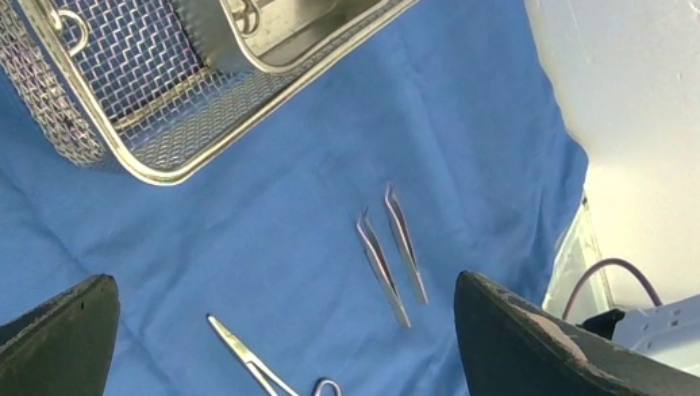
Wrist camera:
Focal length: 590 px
(1) So how far is the surface at <100, 212> from the surface at <37, 349>? No need to be exact. Write numbers in words.
Solution: twenty centimetres
(2) Can you tell how far the surface at <503, 166> is from the camera? No need to be exact. Write numbers in words.
Solution: sixty-three centimetres
(3) Camera-to-surface at <281, 279> range? No need to be exact. Write numbers in words.
Solution: thirty-eight centimetres
(4) is the surface at <604, 23> behind the surface at <100, 212> depth-wise
Solution: yes
(5) distance from the surface at <281, 279> to the surface at <604, 23>? No need to be exact. Write numbers in words.
Solution: fifty-one centimetres
